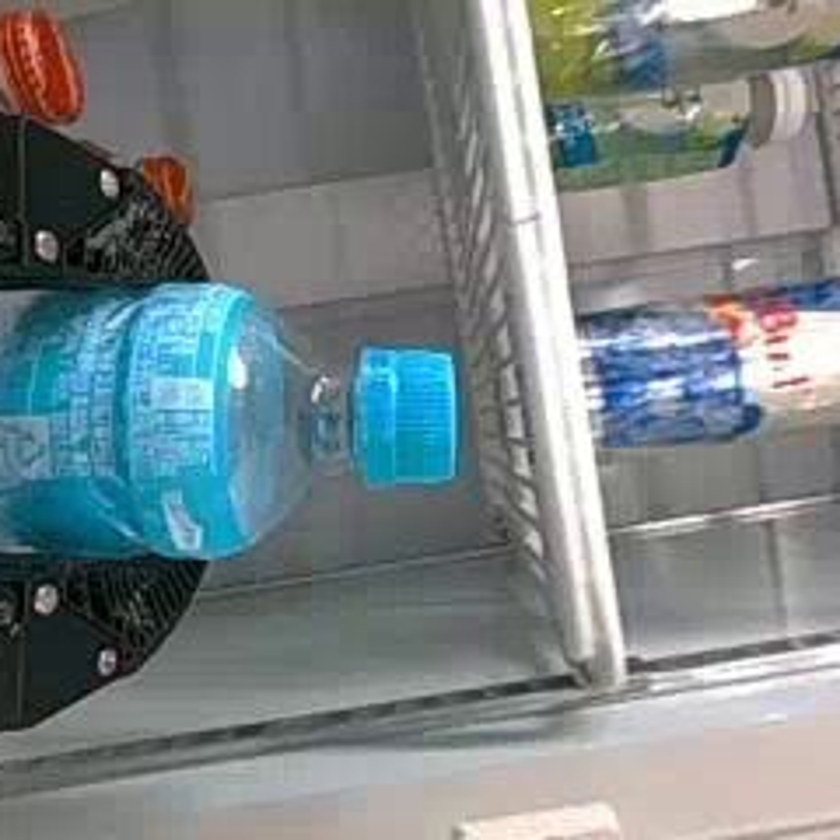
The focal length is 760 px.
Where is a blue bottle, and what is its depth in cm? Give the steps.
Pixel: (106, 425)
Edges: (136, 292), (136, 554)
Span in the image = 554 - 292 = 262 px
True span ≈ 5.5 cm
Distance = focal length · true span / span in the image = 760 · 5.5 / 262 = 16.0 cm
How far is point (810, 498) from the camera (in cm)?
52.9
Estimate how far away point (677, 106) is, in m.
0.377
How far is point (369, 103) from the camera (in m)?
0.551
